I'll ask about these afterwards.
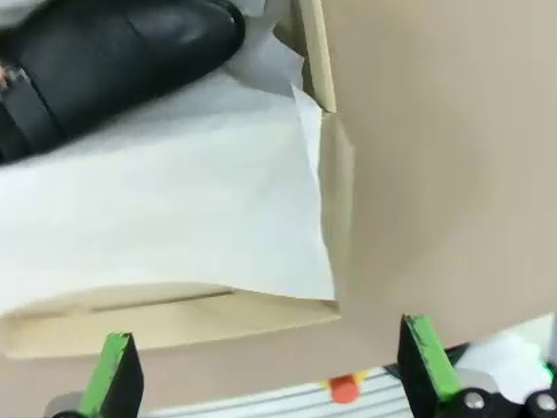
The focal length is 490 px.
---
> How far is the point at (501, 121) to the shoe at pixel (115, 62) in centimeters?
~34.6cm.
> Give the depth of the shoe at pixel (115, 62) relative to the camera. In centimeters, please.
~28.8cm.
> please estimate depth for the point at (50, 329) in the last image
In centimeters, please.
~44.7cm.
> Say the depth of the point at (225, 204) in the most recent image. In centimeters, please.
~34.1cm.
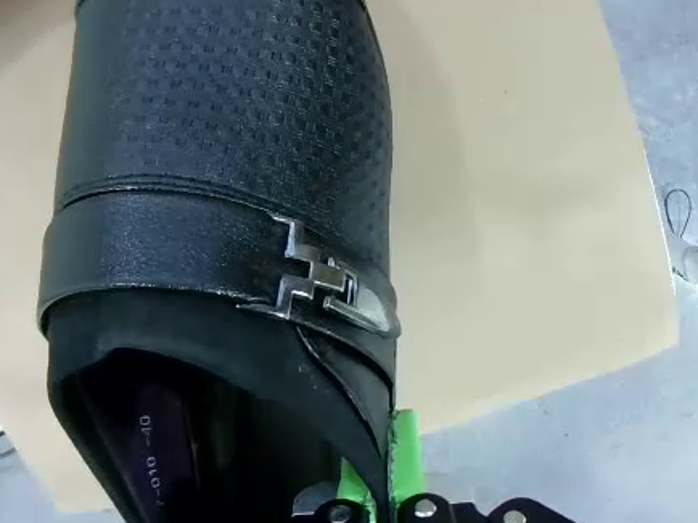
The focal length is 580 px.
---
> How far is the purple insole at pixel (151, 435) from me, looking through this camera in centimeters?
~12.1cm.
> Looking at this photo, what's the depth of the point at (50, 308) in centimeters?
~10.5cm.
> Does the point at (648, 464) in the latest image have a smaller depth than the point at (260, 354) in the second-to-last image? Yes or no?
No.
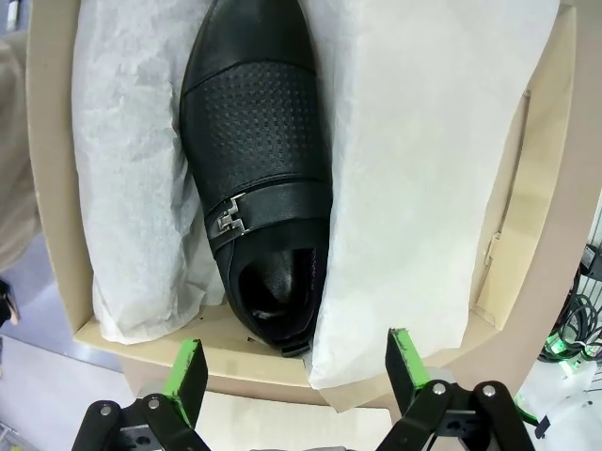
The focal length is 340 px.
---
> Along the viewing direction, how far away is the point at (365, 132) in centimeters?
~16.6cm.
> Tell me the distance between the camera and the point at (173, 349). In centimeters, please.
~26.7cm.
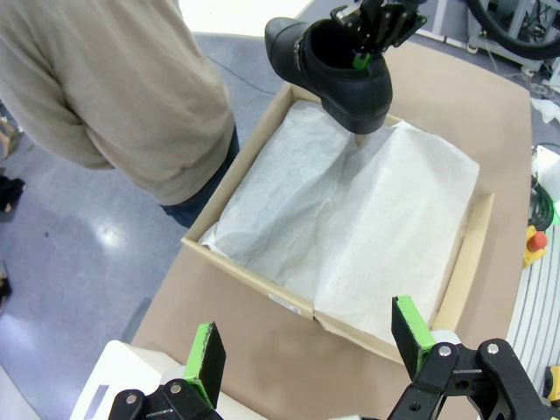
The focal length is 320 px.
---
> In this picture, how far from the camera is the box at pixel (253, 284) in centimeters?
~41.0cm.
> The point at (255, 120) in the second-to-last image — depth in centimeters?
~17.6cm.
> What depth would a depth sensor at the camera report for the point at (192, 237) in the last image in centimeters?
~46.4cm.
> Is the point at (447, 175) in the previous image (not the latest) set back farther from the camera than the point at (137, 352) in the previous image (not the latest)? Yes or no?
No.
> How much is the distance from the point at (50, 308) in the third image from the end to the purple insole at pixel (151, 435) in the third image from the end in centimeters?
~3.7cm.
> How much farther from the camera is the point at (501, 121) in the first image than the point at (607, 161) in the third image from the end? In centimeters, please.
7.1cm.
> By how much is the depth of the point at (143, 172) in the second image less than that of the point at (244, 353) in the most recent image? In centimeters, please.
37.3cm.
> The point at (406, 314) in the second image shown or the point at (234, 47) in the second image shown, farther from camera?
The point at (406, 314) in the second image shown.
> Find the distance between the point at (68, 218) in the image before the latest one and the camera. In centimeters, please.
~23.2cm.
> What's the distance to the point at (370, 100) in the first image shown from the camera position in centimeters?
~41.0cm.
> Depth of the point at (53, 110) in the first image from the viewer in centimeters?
~28.9cm.
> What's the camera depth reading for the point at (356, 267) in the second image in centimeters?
~11.9cm.
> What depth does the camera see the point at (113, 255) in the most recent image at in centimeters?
~165.6cm.
